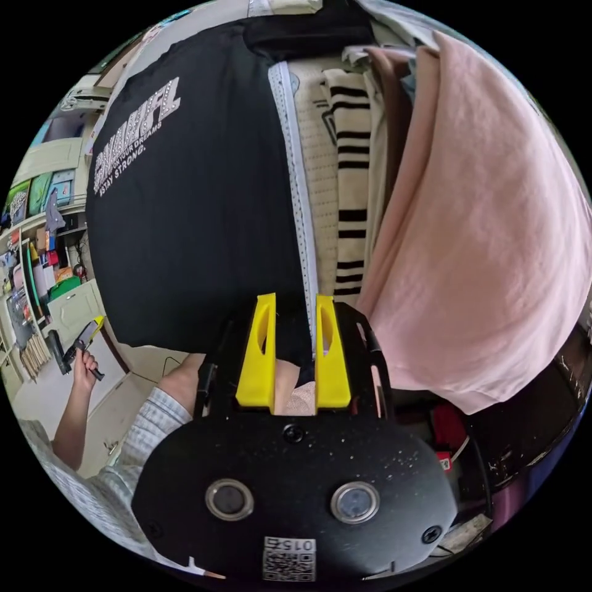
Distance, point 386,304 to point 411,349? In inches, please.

roughly 2.1 inches

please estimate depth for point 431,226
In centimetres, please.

roughly 9.5 centimetres

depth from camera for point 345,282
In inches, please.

roughly 7.9 inches

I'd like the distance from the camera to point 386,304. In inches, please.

roughly 5.4 inches

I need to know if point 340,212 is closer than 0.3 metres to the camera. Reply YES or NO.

YES

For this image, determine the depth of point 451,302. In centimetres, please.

roughly 9.8 centimetres

